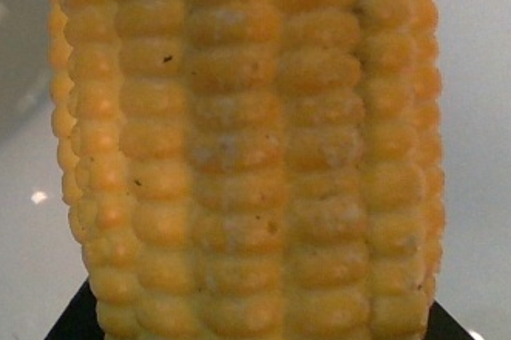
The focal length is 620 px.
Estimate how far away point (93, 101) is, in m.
0.068
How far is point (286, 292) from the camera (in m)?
0.063
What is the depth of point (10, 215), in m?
0.281
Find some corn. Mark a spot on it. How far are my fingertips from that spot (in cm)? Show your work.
Where the fingertips would meet: at (240, 232), depth ≈ 10.0 cm
Corn: at (244, 87), depth ≈ 6.2 cm
Forward = object depth - fingertip depth = 6.2 - 10.0 = -3.8 cm
Right of the fingertips ≈ -0.3 cm
Down from the fingertips ≈ -2.3 cm
Straight-line distance = √(forward² + right² + down²) = √((-3.8)² + (-0.3)² + (-2.3)²) = 4.5 cm
